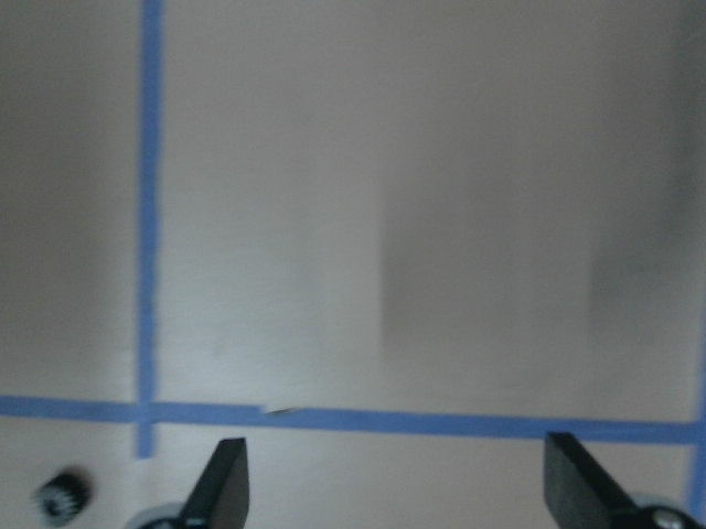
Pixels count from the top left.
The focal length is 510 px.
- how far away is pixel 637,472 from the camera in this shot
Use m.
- It's roughly 0.252 m from the lens.
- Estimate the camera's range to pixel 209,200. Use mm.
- Looks like 240 mm.
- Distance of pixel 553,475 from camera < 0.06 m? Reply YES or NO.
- NO
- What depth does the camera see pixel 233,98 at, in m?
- Pixel 233,98 sits about 0.235 m away.
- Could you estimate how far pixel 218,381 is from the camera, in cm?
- Approximately 24.7 cm.
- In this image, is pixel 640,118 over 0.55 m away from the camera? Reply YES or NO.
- NO
